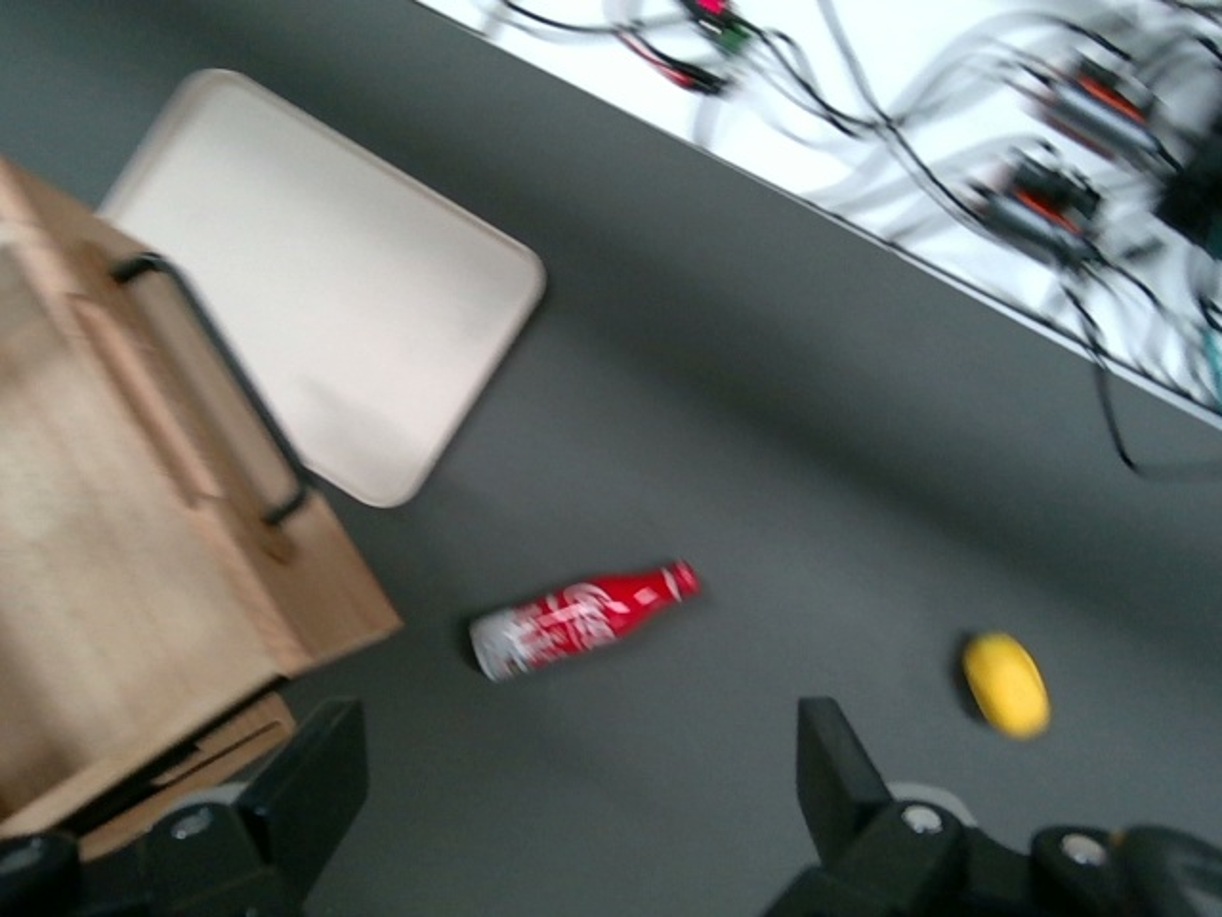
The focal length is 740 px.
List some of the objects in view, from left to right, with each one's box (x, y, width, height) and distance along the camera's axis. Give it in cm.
white tray: [101, 71, 443, 435]; 66.5 cm
red bottle: [470, 560, 229, 122]; 60.6 cm
yellow lemon: [962, 632, 88, 107]; 59.7 cm

